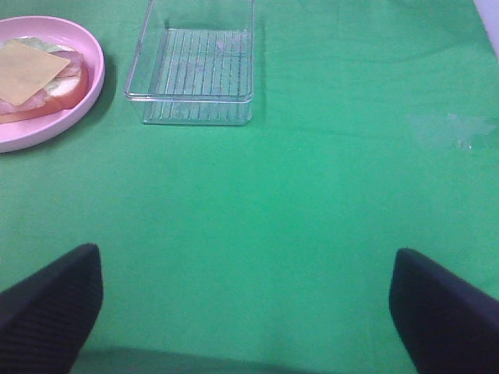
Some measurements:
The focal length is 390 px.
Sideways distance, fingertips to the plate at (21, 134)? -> I'd say 23.4 cm left.
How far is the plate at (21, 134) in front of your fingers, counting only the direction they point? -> Roughly 30.6 cm.
